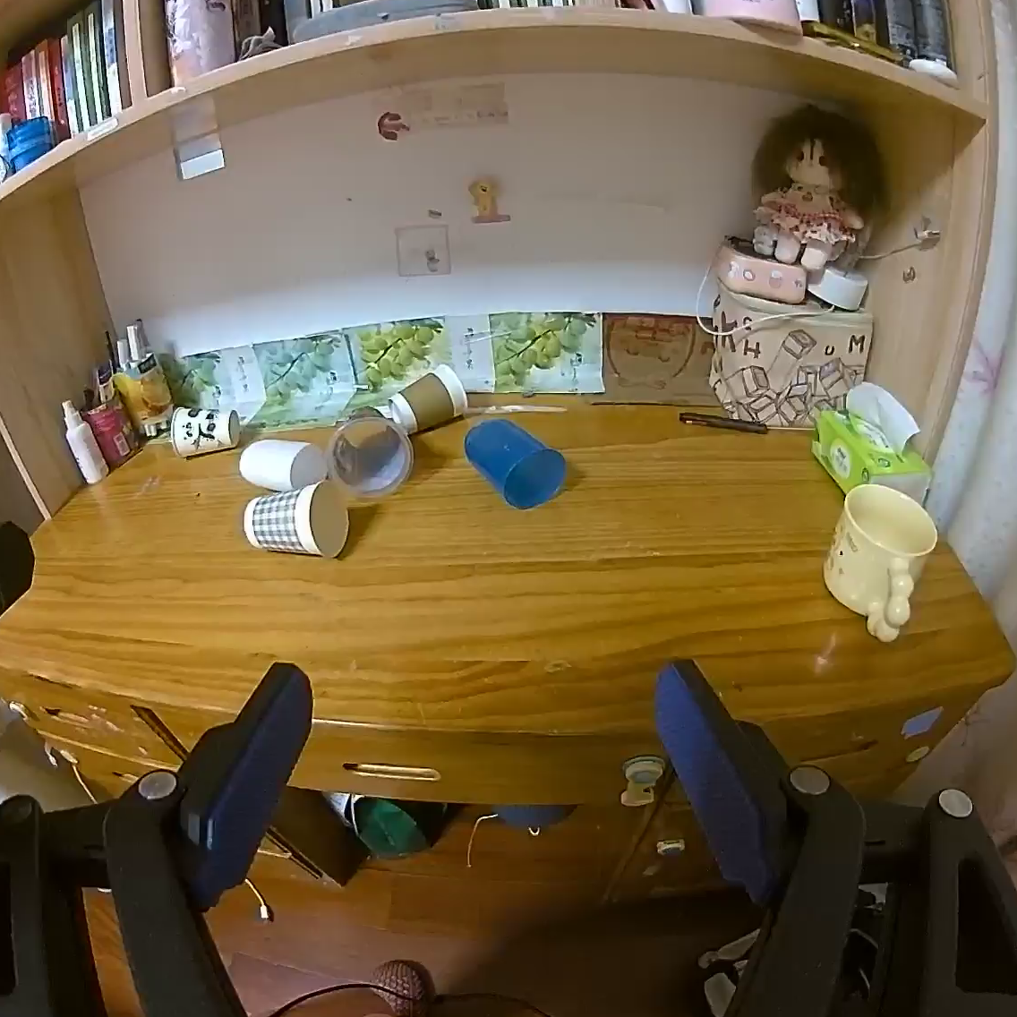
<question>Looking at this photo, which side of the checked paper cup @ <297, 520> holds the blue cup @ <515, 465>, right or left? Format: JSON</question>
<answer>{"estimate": "right"}</answer>
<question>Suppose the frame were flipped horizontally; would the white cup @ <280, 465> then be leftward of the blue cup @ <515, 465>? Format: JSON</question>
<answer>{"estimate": "no"}</answer>
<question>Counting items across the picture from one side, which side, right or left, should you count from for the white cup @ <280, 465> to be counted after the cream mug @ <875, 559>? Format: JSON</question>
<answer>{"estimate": "right"}</answer>
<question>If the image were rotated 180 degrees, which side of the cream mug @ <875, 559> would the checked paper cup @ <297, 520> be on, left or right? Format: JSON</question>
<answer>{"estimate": "right"}</answer>
